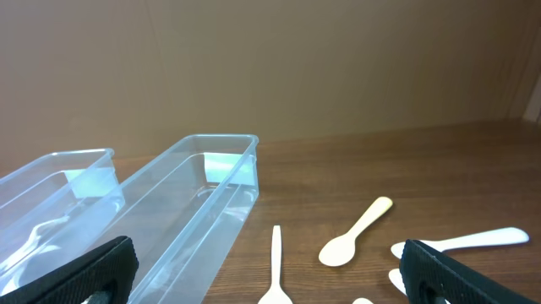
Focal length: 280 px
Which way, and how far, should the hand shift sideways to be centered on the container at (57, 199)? left 27.5 cm
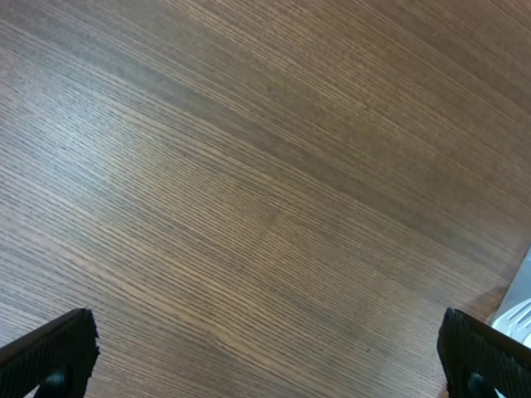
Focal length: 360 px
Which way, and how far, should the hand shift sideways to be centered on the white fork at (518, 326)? right 20.4 cm
